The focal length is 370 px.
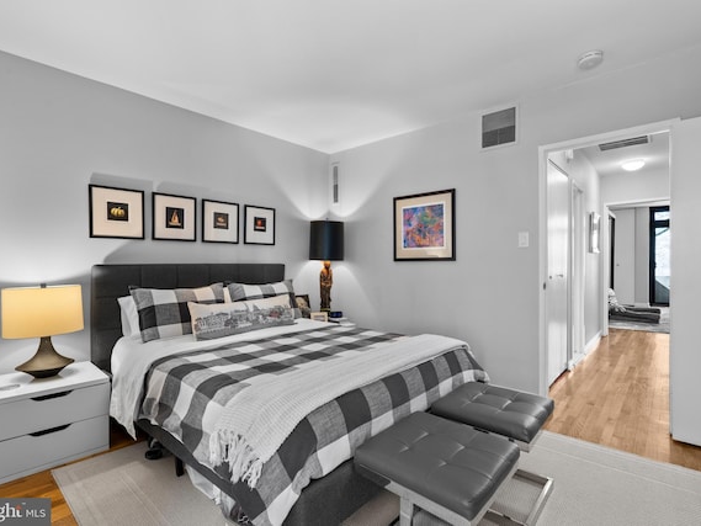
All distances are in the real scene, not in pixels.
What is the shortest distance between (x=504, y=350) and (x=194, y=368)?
103 inches

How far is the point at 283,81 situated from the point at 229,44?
0.57 metres

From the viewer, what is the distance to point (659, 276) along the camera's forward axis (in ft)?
27.4

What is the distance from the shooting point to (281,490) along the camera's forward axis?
1421 mm

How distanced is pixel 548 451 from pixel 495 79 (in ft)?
9.05

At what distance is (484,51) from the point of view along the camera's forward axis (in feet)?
8.30

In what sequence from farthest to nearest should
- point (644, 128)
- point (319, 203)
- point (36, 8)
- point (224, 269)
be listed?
1. point (319, 203)
2. point (224, 269)
3. point (644, 128)
4. point (36, 8)

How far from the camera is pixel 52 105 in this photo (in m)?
2.74

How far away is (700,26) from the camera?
7.32 feet

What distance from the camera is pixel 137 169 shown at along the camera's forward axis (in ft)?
10.3

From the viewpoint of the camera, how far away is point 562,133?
3.00 meters

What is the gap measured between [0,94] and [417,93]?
9.85 ft

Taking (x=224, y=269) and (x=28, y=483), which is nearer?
(x=28, y=483)

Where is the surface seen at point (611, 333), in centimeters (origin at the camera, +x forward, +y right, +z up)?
(606, 437, -117)

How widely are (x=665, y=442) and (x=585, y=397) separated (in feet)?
2.76

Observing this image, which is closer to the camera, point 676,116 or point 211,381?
point 211,381

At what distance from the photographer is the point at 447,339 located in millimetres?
2650

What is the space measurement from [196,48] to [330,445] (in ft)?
8.55

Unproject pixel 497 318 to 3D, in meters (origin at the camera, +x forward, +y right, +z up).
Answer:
(3.39, 1.36, -0.51)

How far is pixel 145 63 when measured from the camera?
2.71 m

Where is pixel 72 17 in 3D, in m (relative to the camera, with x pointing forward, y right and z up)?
(2.23, -1.64, 1.45)

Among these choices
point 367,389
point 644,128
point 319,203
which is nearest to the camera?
point 367,389

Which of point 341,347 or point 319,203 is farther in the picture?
point 319,203
